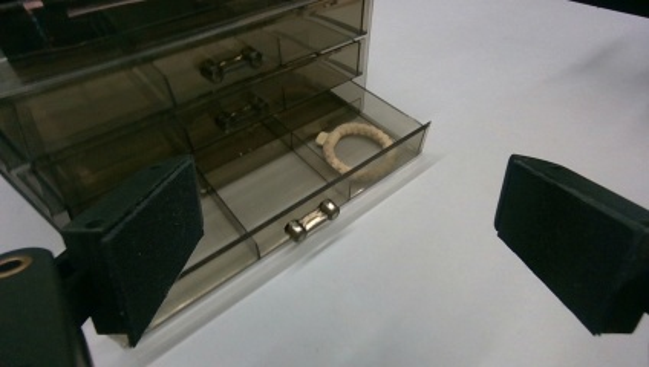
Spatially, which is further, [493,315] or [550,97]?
[550,97]

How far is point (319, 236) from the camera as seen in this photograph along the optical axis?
0.699ft

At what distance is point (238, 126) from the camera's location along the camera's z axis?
218 millimetres

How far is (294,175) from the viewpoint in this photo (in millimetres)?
250

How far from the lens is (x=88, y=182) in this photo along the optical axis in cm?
17.6

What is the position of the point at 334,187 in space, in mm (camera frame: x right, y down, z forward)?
(6, 2, 206)

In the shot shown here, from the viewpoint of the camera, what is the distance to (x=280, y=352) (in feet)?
0.538

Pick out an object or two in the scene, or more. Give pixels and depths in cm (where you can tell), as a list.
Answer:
- metal handle [231,63]: 18.8 cm
- beige beaded bracelet [352,149]

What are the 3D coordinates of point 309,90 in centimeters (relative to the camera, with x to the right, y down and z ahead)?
(-1.1, -6.9, 24.7)

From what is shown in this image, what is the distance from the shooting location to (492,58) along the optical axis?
389mm

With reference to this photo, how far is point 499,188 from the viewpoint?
240 mm

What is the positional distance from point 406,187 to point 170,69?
0.552 feet

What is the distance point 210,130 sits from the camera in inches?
8.16

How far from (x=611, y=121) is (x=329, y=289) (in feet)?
0.986

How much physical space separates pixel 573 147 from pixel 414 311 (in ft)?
0.682

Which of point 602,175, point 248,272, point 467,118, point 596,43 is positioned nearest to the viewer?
point 248,272

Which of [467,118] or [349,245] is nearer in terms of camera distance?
[349,245]

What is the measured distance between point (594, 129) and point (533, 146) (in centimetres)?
6.8
